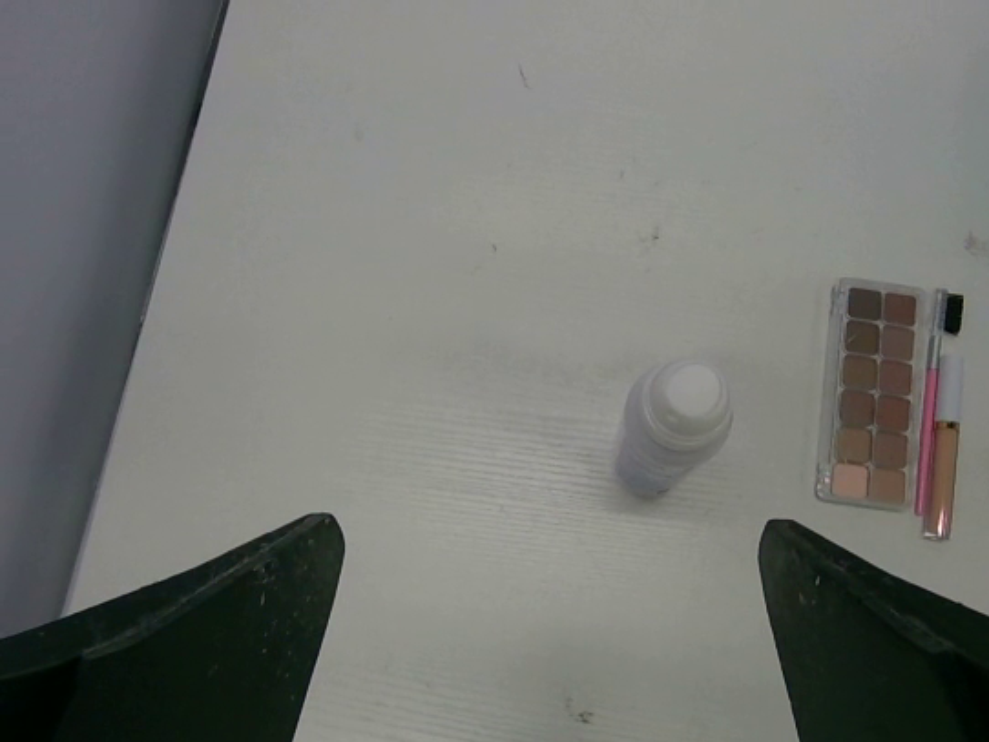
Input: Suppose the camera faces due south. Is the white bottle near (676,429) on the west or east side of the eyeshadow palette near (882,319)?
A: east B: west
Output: A
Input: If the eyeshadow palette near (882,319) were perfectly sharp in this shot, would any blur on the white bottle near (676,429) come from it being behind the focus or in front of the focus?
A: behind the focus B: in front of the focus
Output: B
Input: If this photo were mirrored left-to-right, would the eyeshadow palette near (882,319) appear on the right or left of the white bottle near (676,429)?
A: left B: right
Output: A
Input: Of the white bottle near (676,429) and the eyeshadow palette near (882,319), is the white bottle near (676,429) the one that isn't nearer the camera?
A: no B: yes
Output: A
